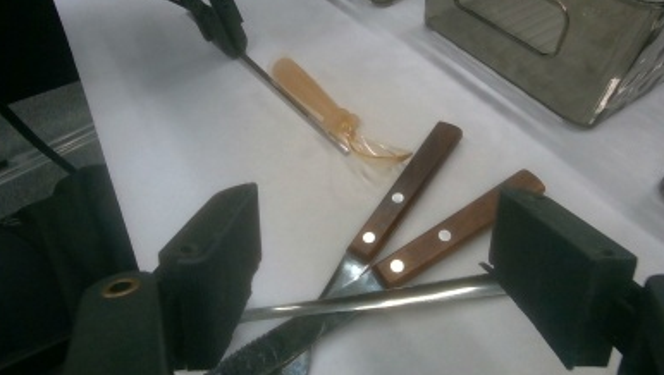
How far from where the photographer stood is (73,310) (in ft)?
0.80

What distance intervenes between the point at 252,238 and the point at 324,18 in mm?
271

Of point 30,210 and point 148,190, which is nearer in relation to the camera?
point 148,190

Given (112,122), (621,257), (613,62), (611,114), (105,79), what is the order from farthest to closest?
(105,79)
(112,122)
(611,114)
(613,62)
(621,257)

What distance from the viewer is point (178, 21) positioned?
1.103 feet

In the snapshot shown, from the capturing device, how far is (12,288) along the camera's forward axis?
24.5cm

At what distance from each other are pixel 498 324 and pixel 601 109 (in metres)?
0.13

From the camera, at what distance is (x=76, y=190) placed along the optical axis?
1.057ft

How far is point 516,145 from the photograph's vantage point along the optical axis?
0.21 meters

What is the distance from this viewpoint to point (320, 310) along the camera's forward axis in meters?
0.16

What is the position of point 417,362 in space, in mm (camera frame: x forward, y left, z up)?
(155, -35, -73)

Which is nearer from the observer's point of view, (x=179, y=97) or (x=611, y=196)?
(x=611, y=196)

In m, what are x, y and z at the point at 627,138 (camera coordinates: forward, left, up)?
(0.207, -0.169, 0.028)

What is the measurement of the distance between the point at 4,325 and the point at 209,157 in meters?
0.16

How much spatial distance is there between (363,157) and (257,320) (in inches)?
4.22

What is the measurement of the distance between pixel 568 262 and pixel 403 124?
171 mm

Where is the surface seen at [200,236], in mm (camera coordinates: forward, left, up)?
(75, 26, -10)

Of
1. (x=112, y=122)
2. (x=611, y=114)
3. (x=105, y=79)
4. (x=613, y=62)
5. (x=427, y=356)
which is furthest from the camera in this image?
(x=105, y=79)

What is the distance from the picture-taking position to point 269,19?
322 mm

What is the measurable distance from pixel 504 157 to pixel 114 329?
20.5 cm

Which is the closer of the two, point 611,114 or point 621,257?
point 621,257

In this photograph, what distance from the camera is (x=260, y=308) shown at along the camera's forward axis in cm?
17.2

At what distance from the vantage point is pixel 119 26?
0.34m
